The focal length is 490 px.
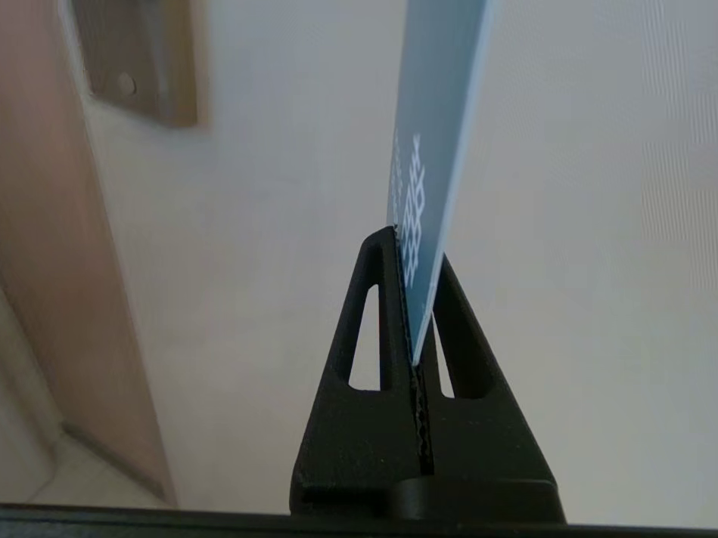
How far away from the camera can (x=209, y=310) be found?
0.386 m

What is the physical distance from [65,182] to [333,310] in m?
0.290

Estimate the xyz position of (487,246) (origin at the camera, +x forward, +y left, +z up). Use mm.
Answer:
(243, -63, 11)

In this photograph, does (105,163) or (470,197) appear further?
(105,163)

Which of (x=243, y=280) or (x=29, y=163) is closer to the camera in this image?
(x=243, y=280)

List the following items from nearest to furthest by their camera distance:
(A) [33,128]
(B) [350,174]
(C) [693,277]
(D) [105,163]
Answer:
(C) [693,277] → (B) [350,174] → (D) [105,163] → (A) [33,128]

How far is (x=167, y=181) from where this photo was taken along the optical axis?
1.036ft

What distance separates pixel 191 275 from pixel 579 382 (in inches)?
10.72

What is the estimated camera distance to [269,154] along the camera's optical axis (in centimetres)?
26.7

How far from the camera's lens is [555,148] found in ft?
0.663

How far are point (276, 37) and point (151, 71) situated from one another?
0.078 m

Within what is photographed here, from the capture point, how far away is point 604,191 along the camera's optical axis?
20.4 centimetres

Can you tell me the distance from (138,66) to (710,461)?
1.227 feet

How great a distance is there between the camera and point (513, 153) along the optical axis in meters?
0.211

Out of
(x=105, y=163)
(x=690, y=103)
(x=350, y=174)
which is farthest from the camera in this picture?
(x=105, y=163)

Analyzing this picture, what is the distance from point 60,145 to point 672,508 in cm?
52.1

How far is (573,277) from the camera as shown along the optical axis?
0.234 m

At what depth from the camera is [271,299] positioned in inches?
13.49

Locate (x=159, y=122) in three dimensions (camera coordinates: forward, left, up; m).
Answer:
(0.282, 0.116, 0.085)

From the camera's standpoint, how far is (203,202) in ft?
1.025

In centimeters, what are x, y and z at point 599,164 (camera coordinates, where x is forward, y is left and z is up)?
(19.9, -9.7, 4.2)

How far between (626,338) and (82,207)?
1.466 ft

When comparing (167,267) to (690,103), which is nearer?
(690,103)
